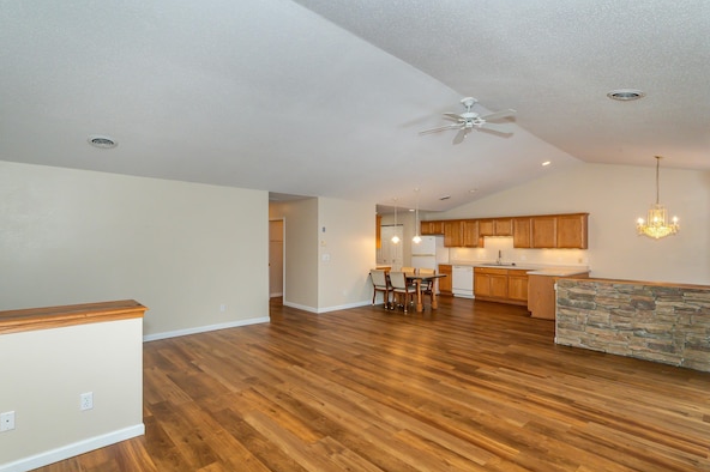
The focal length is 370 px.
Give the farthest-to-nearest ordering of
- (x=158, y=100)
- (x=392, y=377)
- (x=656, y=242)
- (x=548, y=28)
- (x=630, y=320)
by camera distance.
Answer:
(x=656, y=242) > (x=630, y=320) > (x=392, y=377) > (x=158, y=100) > (x=548, y=28)

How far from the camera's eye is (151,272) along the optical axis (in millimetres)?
5359

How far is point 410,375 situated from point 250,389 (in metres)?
1.73

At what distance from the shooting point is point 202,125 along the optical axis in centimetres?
391

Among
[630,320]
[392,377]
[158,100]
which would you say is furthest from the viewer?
[630,320]

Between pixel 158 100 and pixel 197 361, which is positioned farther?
pixel 197 361

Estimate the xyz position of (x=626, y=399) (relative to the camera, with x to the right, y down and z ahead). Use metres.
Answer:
(2.57, 1.55, 3.59)

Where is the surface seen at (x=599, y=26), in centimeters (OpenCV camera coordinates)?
(134, -115, 206)

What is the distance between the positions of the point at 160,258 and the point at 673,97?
20.2 ft

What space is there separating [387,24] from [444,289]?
878 centimetres

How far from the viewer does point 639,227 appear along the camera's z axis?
671 cm

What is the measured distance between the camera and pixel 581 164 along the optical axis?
8204mm

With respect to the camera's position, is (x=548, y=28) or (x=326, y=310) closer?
(x=548, y=28)

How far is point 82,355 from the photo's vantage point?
2.65 m

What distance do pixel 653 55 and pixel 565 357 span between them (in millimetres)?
3774

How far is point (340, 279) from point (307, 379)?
4030 mm

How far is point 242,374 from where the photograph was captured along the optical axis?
4.11 meters

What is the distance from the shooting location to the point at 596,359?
4763 millimetres

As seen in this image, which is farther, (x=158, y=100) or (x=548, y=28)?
(x=158, y=100)

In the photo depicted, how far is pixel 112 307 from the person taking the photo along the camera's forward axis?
2.88 m

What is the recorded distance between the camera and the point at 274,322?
6632mm

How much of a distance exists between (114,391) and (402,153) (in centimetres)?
464

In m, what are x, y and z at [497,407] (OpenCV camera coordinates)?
(1.27, 1.54, 3.35)
